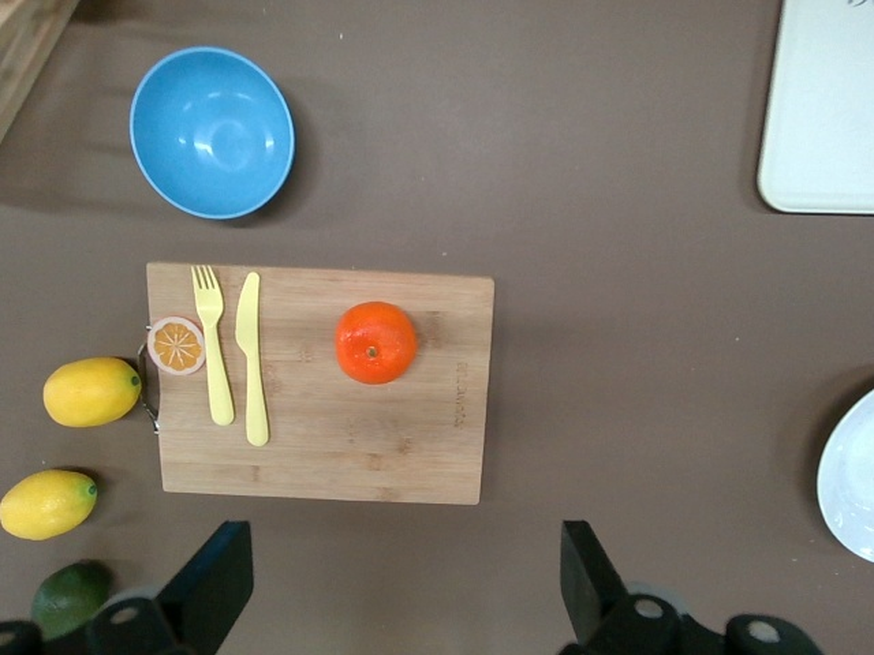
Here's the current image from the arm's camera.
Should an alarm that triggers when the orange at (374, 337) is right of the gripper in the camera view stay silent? yes
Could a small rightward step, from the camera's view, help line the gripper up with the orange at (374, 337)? no
